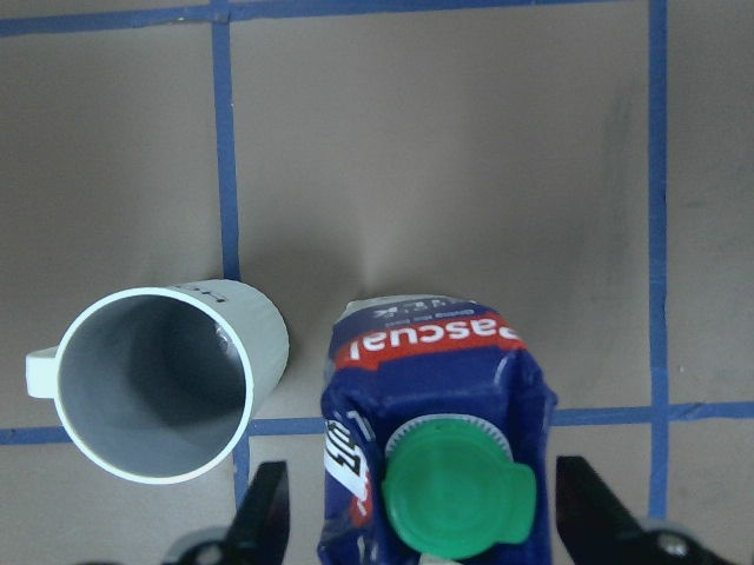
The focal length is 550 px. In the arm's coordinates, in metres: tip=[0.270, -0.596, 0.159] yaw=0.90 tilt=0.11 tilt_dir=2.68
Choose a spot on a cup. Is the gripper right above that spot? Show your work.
Cup: at (158, 377)
Spot straight below the gripper: (419, 479)
Offset right in the picture ~ -0.141 m
Offset up in the picture ~ 0.008 m
Picture right, in the arm's axes = (cos(yaw), sin(yaw)) = (cos(0.90), sin(0.90)) = (0.622, 0.783)
Picture up, in the arm's axes = (-sin(yaw), cos(yaw)) = (-0.783, 0.622)
Move = offset right * picture right + offset up * picture up = -0.141 * (0.622, 0.783) + 0.008 * (-0.783, 0.622) = (-0.094, -0.105) m
Goal = tip + move = (0.270, -0.596) + (-0.094, -0.105) = (0.176, -0.701) m
Distance to move = sqrt((-0.094)**2 + (-0.105)**2) = 0.141 m
Lined up (within 0.02 m)? 0.141 >= 0.02, so no
